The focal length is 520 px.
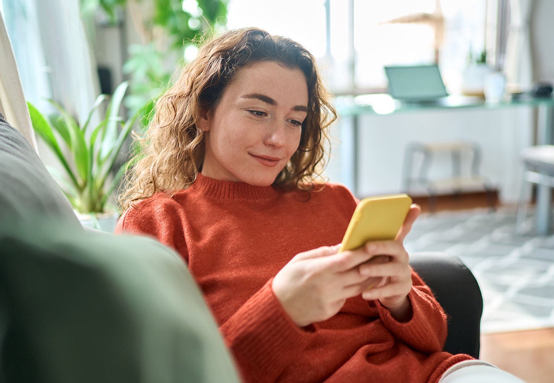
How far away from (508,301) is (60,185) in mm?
2034

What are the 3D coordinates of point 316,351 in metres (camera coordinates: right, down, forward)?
(0.07, 0.27, 0.87)

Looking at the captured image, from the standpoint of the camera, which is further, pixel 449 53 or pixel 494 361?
pixel 449 53

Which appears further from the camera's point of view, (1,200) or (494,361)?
(494,361)

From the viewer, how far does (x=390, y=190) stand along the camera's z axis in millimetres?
4715

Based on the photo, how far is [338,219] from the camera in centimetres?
109

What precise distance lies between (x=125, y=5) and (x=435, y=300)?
3051 mm

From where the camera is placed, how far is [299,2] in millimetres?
4477

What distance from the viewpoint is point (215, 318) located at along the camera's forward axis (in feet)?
2.90

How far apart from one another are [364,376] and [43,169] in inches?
23.2

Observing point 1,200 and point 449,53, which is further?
point 449,53

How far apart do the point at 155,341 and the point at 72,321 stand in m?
0.06

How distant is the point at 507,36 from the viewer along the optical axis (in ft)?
15.8

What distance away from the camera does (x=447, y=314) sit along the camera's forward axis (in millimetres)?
1111

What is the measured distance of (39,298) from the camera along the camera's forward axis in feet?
1.24

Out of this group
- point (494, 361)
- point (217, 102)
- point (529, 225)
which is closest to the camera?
point (217, 102)

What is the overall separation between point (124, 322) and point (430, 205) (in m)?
4.33

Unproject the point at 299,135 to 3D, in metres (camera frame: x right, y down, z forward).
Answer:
(0.05, -0.11, 1.05)

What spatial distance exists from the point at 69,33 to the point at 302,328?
2328 mm

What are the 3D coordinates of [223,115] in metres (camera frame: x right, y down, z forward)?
(-0.11, -0.15, 1.02)

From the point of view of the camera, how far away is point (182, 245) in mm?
957

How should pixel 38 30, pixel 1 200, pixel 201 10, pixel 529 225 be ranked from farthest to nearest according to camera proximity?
pixel 529 225
pixel 201 10
pixel 38 30
pixel 1 200

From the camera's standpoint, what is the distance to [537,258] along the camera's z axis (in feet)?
9.89
